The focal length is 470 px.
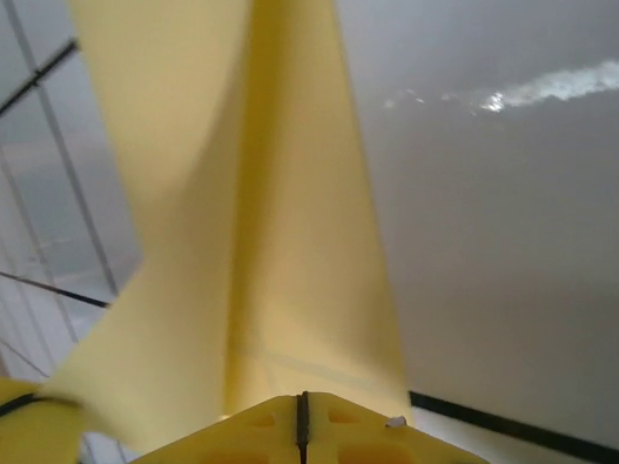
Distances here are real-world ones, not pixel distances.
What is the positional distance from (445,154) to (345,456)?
1.92 inches

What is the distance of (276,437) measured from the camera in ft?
0.232

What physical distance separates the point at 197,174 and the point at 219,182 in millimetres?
11

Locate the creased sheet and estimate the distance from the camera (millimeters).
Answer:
(294, 197), 101 millimeters

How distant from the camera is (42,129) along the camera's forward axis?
0.194 m

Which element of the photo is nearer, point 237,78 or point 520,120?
point 520,120

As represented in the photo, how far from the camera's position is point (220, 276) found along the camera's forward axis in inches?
4.68

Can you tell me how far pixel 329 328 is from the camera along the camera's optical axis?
4.22 inches

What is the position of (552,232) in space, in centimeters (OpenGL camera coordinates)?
(3.4, 0.0, -6.7)

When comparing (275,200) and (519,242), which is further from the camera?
(275,200)

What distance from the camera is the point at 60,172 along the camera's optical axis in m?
0.195

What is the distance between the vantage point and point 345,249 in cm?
9.5

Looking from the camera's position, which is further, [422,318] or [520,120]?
[422,318]

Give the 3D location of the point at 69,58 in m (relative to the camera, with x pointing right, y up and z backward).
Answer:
(-0.080, 0.058, -0.153)

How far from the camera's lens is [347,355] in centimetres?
10.6

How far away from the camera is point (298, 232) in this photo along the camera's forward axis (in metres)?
0.103

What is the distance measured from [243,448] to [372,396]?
4.4cm

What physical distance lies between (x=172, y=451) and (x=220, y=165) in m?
0.068
